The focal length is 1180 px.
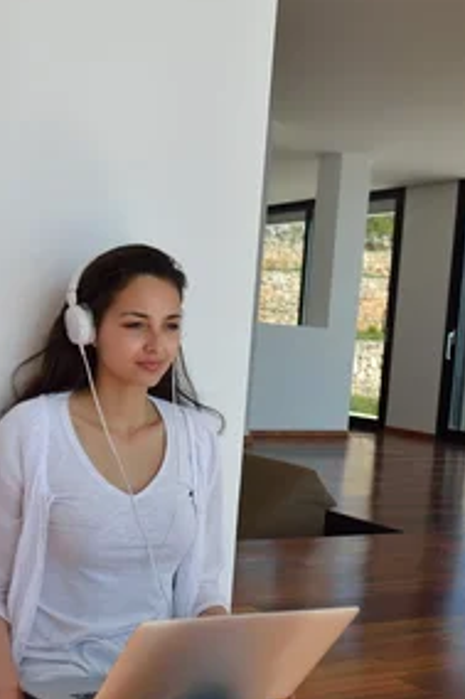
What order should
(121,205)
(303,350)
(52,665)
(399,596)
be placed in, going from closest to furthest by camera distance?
(52,665), (121,205), (399,596), (303,350)

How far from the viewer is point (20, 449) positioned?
1997 millimetres

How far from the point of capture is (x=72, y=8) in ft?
7.49

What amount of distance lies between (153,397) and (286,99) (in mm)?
6647

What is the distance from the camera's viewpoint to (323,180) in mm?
10404

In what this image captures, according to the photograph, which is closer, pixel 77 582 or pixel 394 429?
pixel 77 582

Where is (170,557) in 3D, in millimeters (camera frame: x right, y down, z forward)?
(-110, 372, 2080)

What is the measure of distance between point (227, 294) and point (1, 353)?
529 millimetres

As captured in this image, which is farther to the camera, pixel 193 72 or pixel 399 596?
pixel 399 596

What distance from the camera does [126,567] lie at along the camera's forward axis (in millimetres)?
2029

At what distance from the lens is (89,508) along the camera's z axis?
199 cm

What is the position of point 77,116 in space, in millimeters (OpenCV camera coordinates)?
(-294, -439, 2294)

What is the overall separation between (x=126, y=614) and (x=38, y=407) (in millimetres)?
394

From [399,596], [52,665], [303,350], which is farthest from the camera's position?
[303,350]

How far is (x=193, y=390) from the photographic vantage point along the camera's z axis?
92.3 inches

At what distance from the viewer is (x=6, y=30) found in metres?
2.21

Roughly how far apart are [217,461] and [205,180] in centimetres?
62

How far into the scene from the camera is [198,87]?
8.00 ft

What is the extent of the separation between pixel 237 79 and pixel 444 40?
4667mm

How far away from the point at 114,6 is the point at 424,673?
1.71 m

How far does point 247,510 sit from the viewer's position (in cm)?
544

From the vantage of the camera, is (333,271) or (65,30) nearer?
(65,30)

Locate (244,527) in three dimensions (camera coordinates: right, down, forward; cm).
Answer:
(6, 83, 542)
